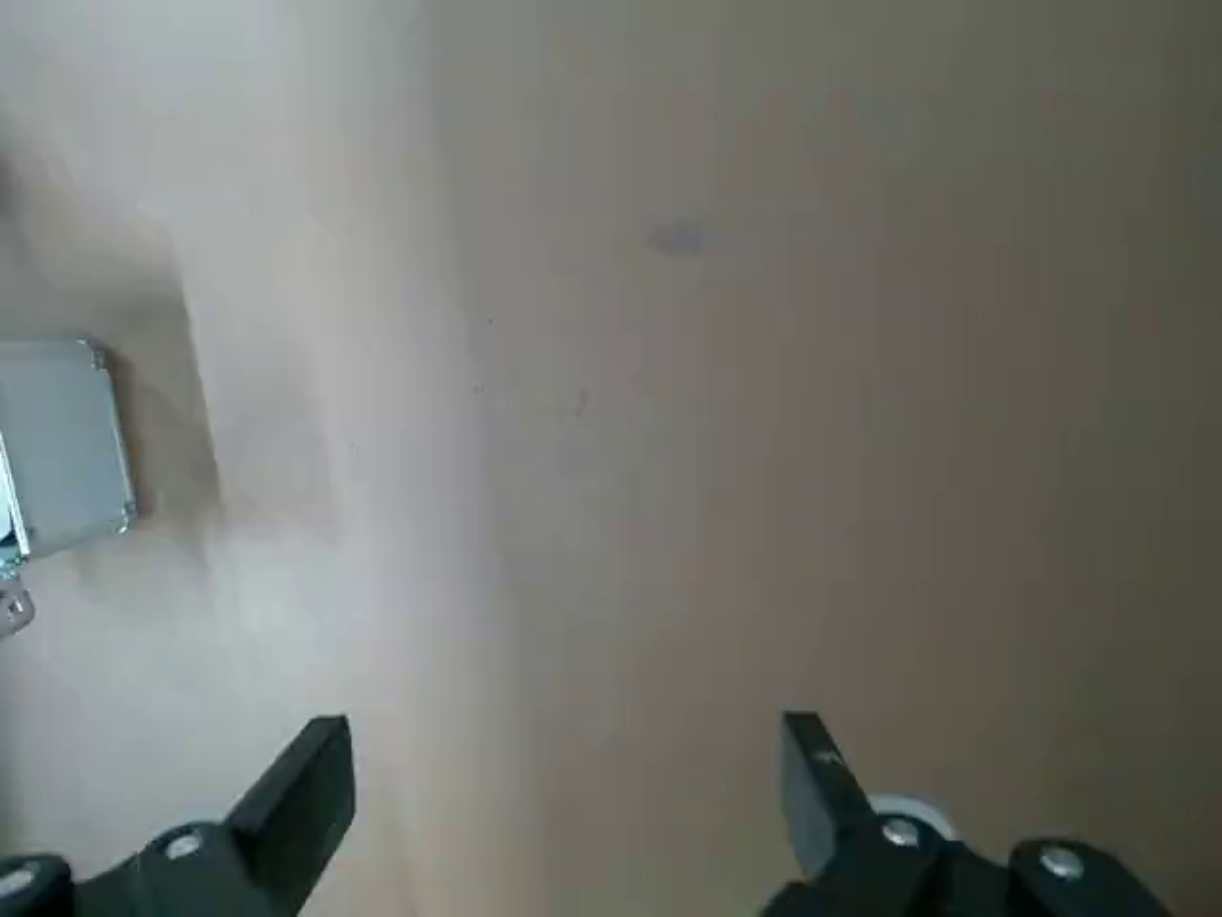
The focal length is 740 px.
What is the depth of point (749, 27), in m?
0.541
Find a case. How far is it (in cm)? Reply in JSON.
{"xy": [58, 449], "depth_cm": 55.3}
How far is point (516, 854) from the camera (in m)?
0.663
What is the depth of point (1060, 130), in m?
0.538
